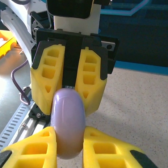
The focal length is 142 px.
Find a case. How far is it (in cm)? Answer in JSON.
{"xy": [68, 124], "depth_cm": 8.1}
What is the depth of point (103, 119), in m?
0.428
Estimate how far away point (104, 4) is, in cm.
13.2
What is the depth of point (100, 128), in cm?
40.8
